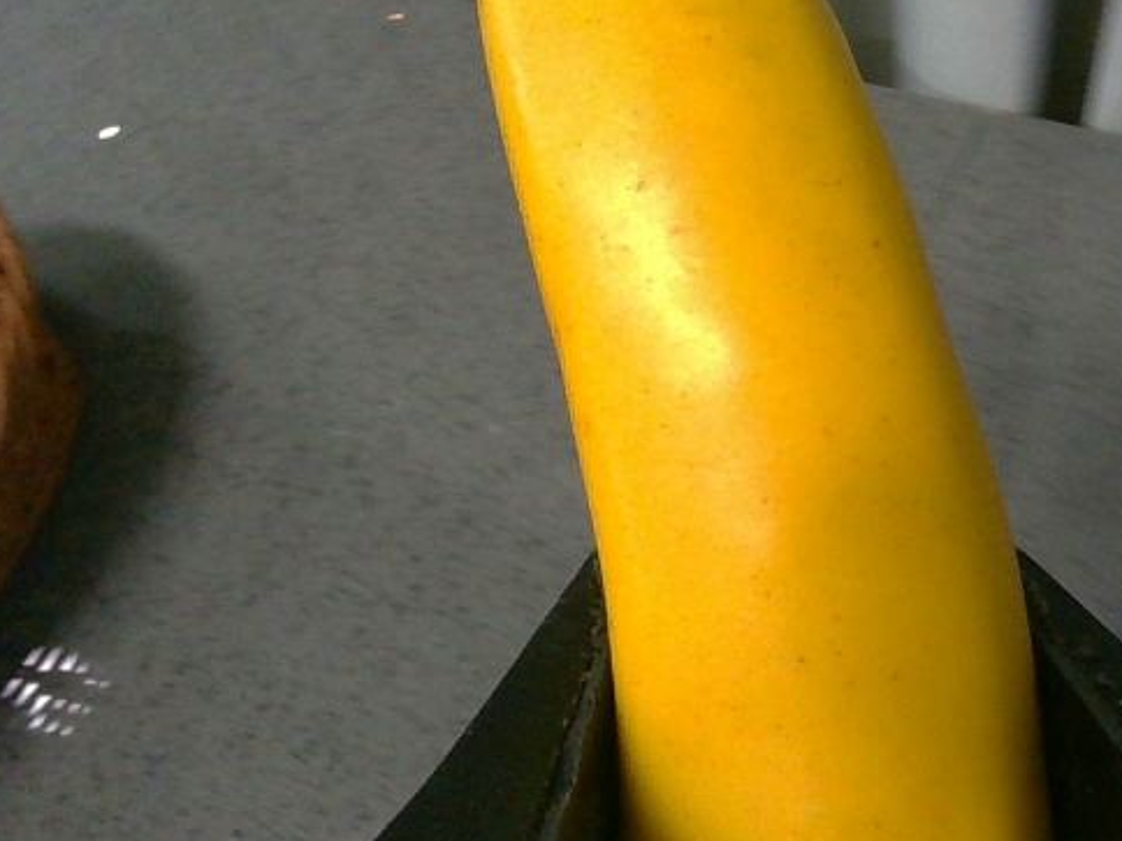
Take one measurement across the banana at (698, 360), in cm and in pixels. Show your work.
Physical span ~ 3.2 cm
Edges: (565, 384), (942, 319)
Span in pixels = sqrt((942 - 565)**2 + (384 - 319)**2) = 383 px
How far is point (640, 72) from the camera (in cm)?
7.6
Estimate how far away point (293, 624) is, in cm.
30.7
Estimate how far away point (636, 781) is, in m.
0.073
